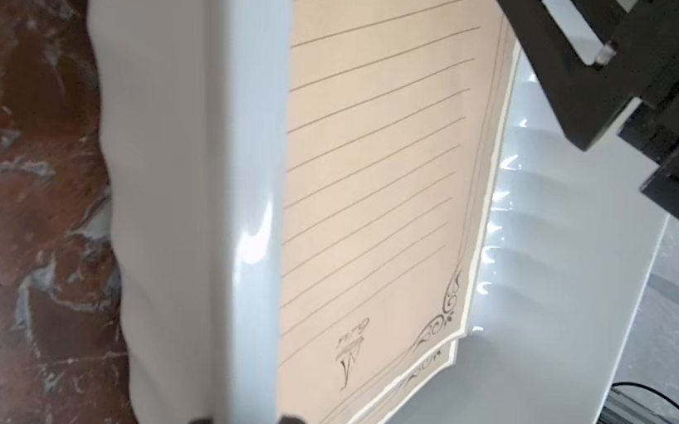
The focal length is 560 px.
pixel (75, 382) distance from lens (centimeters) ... 14.2
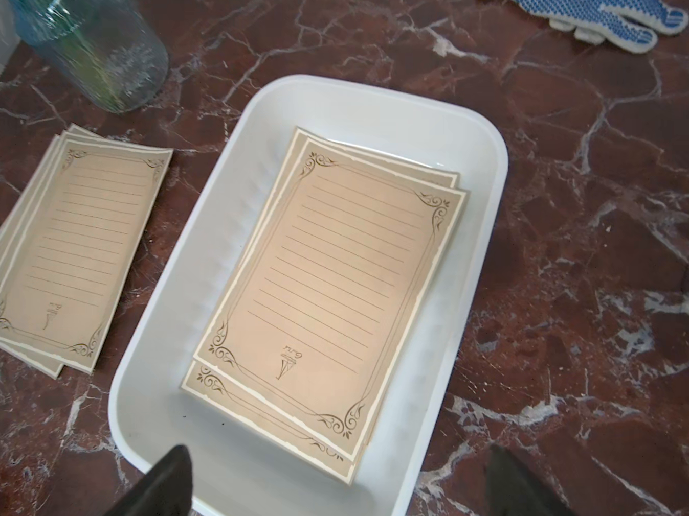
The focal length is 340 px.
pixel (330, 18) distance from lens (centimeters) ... 45.5
